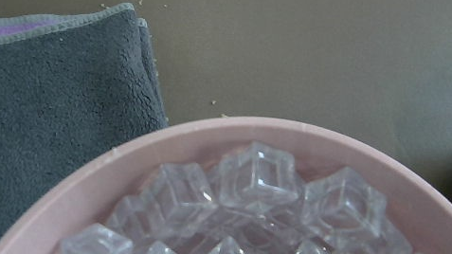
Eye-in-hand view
(1) In the photo, does the grey cloth located at (16, 109) lie right or left of the ice located at (343, 210)?
(a) left (b) right
Solution: (a) left
(2) To get the grey cloth located at (16, 109) to the ice located at (343, 210), which way does it have to go in the frame: down or up?
(a) down (b) up
Solution: (a) down
(3) Is the ice located at (343, 210) too wide for a parallel gripper with a 50 mm stroke?
(a) No (b) Yes
Solution: (a) No
